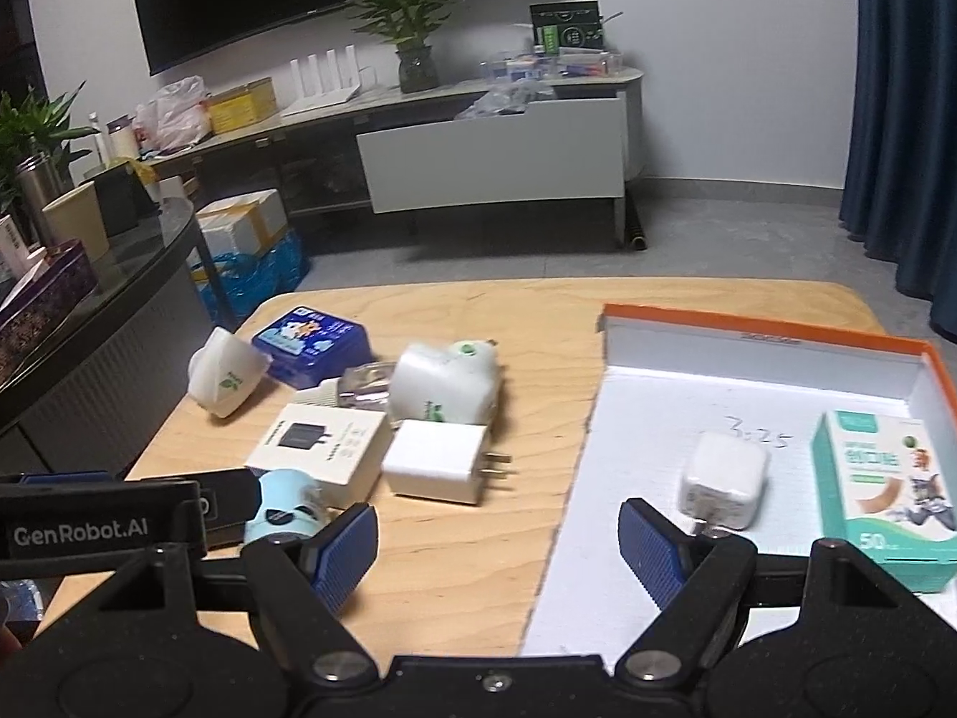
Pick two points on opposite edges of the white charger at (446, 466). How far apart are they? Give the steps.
Real span ≈ 4.2 cm
Edge pixels: (443, 500), (450, 424)
Span in the image = √((450 − 443)² + (500 − 424)²) = 76 px
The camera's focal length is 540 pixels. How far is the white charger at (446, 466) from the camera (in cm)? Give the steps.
Depth = focal length × real span / span in the image = 540 × 4.2 / 76 = 29.8 cm
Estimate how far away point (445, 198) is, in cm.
117.9
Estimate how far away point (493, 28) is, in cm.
128.5
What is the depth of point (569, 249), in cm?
134.1
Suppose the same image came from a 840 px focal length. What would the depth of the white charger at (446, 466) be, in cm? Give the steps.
Depth = focal length × real span / span in the image = 840 × 4.2 / 76 = 46.4 cm
